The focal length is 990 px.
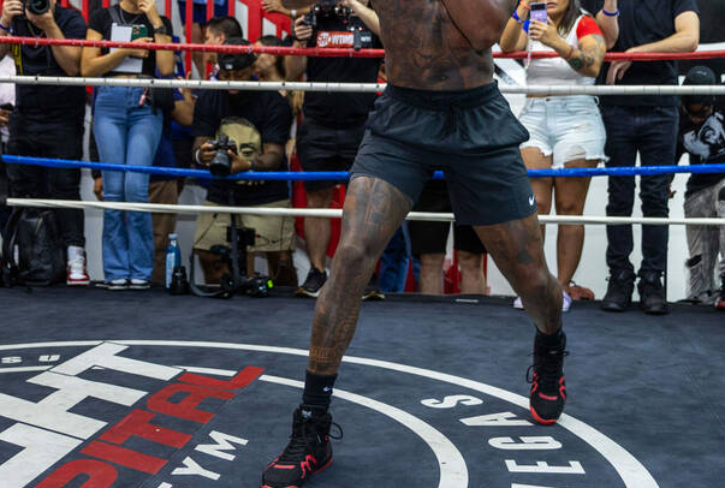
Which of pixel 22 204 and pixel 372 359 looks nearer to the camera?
pixel 372 359

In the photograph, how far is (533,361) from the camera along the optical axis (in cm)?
255

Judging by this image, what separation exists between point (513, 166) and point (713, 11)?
3933mm

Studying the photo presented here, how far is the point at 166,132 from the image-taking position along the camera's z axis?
448 centimetres

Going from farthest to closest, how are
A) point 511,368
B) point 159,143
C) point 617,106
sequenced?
point 159,143 → point 617,106 → point 511,368

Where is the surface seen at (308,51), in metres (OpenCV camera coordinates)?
(-0.20, -0.70, 3.57)

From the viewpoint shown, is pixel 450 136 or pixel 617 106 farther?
pixel 617 106

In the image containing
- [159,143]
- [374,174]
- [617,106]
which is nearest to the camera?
[374,174]

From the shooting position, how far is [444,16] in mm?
1994

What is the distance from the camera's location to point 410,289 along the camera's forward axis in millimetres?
4366

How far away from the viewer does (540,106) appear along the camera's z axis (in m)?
3.62

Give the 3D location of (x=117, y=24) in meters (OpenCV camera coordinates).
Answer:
(-1.03, -0.92, 4.09)

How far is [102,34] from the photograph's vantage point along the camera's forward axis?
13.8ft

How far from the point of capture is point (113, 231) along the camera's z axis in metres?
3.95

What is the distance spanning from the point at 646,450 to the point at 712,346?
40.7 inches

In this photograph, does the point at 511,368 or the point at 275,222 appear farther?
the point at 275,222

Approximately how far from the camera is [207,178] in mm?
3790

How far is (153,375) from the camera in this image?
2.55 metres

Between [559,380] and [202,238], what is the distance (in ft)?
7.40

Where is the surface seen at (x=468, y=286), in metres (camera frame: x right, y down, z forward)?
(0.43, 0.17, 4.01)

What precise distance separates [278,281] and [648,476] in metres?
2.52

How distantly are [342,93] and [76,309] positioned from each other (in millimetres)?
1243

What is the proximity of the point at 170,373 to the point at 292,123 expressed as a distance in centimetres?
192
